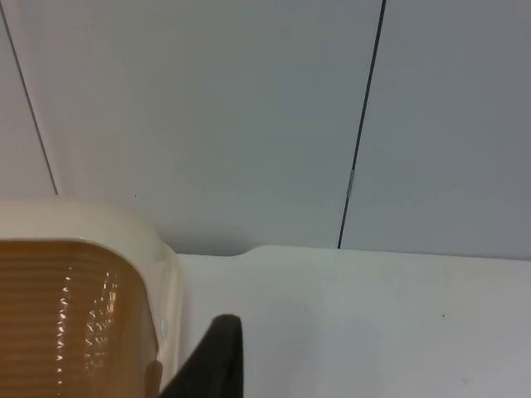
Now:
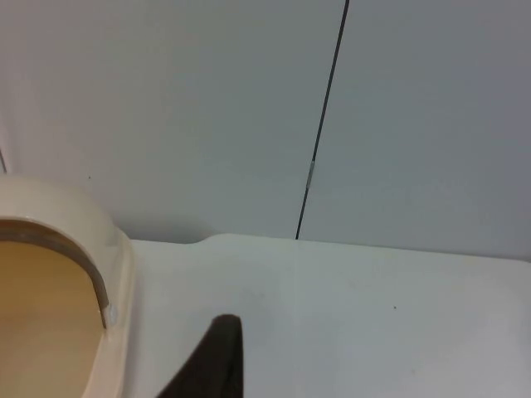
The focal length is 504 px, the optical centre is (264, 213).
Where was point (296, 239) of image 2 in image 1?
[338, 248]
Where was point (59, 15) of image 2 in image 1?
[102, 42]
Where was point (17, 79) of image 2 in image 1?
[66, 105]
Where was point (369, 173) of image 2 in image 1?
[411, 179]
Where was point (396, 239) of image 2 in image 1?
[441, 244]
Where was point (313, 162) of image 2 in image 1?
[353, 170]
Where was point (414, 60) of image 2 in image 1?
[452, 64]
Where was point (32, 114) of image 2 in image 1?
[80, 137]
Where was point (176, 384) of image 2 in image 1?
on the gripper
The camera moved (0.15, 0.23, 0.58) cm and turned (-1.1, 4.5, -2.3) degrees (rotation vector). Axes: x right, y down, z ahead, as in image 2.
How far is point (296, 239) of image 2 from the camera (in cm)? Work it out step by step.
In image 1: (338, 248)
Lens distortion: small
Without the rotation = (338, 248) rotated by (1.1, -4.5, 2.3) degrees = (297, 240)
Disparity in x = 297 - 296 = 1 px, too small to triangulate
Estimated depth ≈ 75.0 cm
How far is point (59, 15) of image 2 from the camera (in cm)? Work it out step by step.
In image 1: (102, 42)
Lens distortion: small
Without the rotation = (102, 42) rotated by (1.1, -4.5, 2.3) degrees = (63, 19)
Disparity in x = 63 - 59 = 4 px, too small to triangulate
Estimated depth ≈ 51.7 cm
